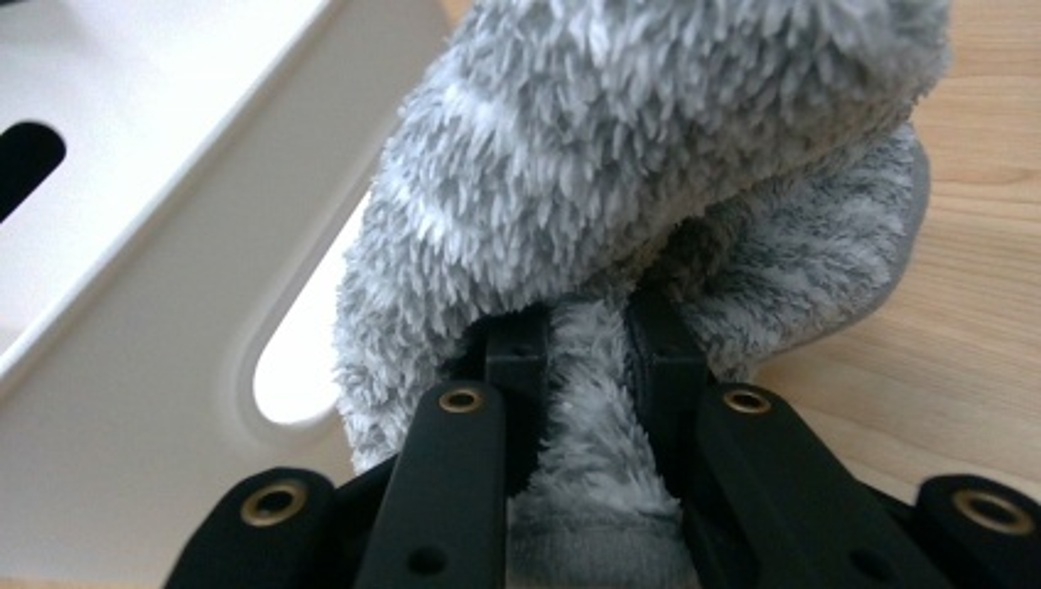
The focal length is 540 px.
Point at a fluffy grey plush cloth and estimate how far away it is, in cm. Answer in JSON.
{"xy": [659, 143], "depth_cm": 6.5}
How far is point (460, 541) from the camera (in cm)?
5.1
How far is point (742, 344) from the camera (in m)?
0.10
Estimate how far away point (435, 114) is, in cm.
7.2
